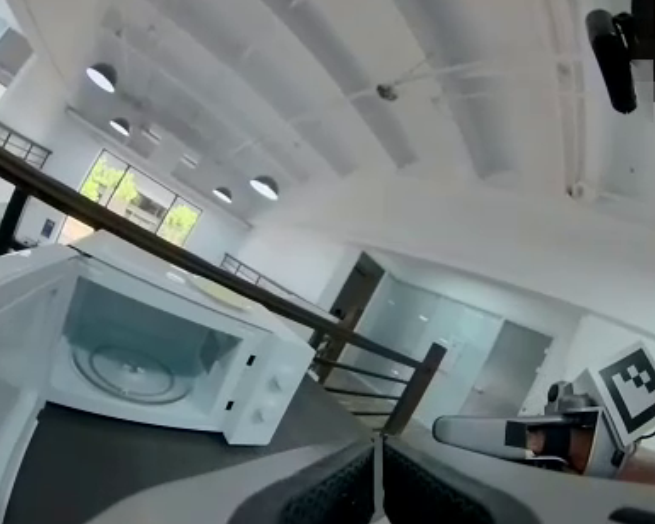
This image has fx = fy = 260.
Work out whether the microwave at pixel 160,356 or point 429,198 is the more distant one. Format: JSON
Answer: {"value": "point 429,198"}
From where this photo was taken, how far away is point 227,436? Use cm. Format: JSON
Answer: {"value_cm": 43.9}
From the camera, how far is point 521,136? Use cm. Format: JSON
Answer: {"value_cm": 220.5}
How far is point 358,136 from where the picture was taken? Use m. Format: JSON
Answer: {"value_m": 4.047}
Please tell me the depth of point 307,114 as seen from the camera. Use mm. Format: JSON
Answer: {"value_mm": 4068}
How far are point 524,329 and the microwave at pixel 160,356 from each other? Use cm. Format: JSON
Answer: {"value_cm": 465.6}
